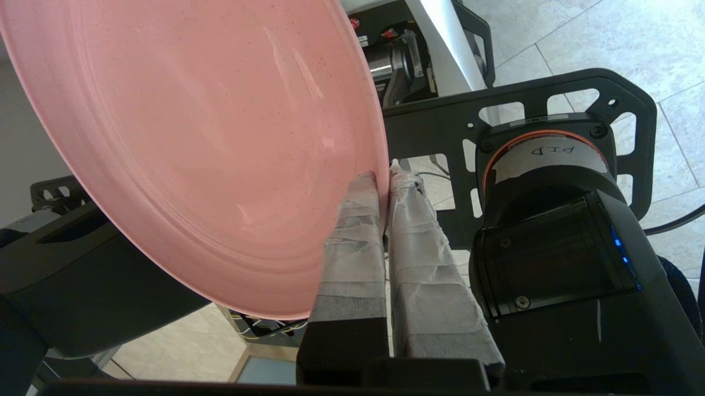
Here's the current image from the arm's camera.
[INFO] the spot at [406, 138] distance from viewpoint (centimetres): 32.9
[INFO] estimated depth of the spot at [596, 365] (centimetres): 16.5
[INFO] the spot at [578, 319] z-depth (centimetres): 17.3
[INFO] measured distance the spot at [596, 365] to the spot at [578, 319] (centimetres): 2.1
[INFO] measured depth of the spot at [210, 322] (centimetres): 258.5
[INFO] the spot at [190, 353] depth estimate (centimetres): 303.9
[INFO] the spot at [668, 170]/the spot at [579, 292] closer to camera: spot at [579, 292]
